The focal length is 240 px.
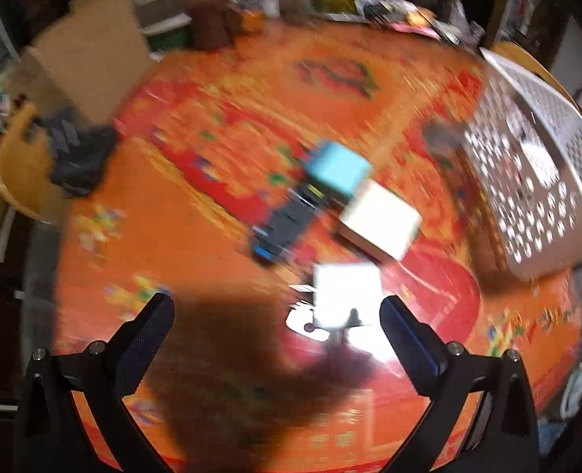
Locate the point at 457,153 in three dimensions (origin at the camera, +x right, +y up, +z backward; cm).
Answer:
(20.5, 9.7, -23.1)

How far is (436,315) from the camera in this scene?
0.555ft

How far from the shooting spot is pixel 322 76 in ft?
0.942

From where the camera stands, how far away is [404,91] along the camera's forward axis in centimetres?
27.6

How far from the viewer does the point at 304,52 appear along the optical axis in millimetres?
321

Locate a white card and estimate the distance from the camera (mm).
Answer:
[346,289], 151 mm

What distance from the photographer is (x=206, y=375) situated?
0.158m

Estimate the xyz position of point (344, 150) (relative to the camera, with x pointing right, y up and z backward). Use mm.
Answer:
(45, 71, -190)

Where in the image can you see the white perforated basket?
(539,143)

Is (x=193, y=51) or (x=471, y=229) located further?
(x=193, y=51)

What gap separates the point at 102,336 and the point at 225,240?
6.30 inches

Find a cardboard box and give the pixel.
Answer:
(87, 65)

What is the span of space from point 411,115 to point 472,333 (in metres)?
0.258

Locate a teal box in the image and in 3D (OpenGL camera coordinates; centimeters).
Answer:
[339,169], at (3.8, 5.3, -18.4)

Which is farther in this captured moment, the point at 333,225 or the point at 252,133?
the point at 252,133

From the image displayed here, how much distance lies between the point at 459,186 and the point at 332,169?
0.155m

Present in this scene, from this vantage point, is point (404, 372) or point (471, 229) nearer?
point (404, 372)

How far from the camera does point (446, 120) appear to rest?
253mm

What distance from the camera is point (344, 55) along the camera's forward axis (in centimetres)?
31.5

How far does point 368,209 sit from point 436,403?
0.145m

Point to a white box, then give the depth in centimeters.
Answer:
(380, 224), 17.0 centimeters

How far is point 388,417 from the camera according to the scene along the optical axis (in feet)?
0.460
